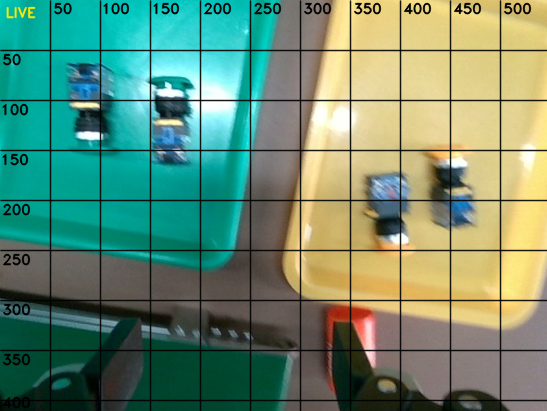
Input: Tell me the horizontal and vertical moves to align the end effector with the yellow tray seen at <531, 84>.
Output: right by 283 mm, up by 130 mm
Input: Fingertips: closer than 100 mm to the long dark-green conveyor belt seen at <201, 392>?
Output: no
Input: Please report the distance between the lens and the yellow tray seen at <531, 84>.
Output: around 432 mm
